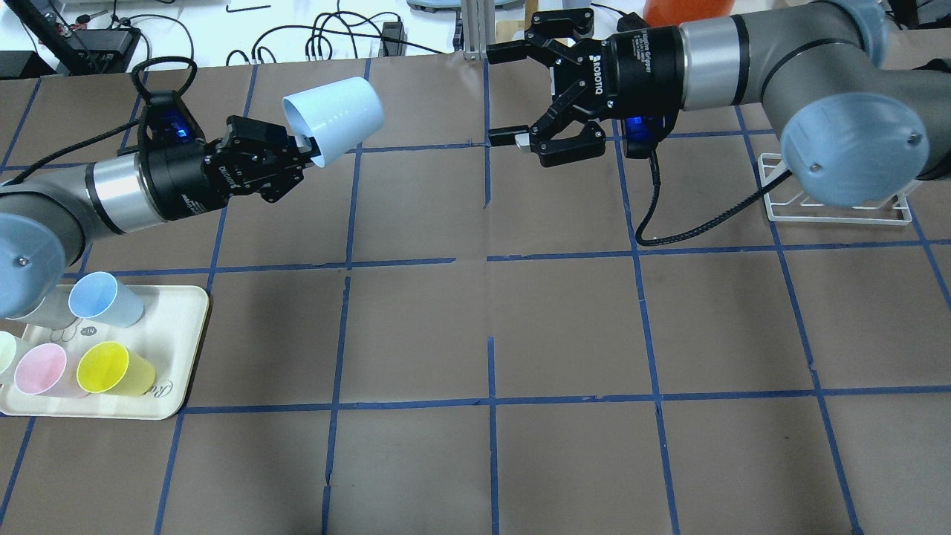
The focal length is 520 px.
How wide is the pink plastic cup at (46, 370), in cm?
9.7
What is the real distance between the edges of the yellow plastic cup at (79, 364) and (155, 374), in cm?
10.0
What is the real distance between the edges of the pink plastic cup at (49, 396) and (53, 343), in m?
0.080
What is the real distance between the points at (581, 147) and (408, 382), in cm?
49.0
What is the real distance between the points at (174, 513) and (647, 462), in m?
0.682
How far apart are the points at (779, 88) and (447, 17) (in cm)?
99.8
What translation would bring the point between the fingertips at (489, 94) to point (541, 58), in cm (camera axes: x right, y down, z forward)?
5.1, -3.8, 0.7
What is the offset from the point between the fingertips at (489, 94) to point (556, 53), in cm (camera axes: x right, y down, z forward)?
6.2, -3.0, -2.1
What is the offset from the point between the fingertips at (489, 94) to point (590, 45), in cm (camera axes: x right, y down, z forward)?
9.2, -3.8, -2.1
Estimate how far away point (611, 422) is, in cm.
76.5
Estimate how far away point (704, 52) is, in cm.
42.5
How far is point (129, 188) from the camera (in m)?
0.499
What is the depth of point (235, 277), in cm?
89.9
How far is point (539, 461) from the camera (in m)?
0.746
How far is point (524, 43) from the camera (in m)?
0.496
